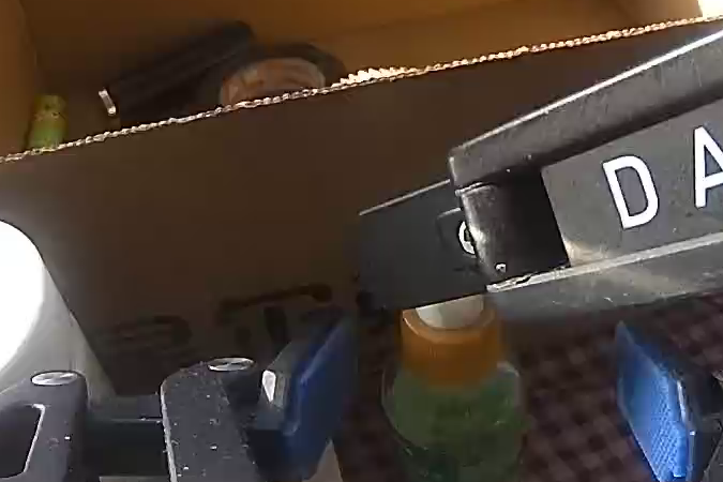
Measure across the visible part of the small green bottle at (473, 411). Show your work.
Real span ~ 2.6 cm
Edges: (394, 429), (521, 401)
Span in the image = sqrt((521 - 394)**2 + (429 - 401)**2) = 130 px
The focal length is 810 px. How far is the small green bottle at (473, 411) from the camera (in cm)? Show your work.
Depth = focal length * real span / span in the image = 810 * 2.6 / 130 = 16.2 cm
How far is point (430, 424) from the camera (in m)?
0.151
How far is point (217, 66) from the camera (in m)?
0.319
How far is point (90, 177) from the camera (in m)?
0.139
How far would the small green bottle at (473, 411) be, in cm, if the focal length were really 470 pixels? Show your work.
Depth = focal length * real span / span in the image = 470 * 2.6 / 130 = 9.4 cm
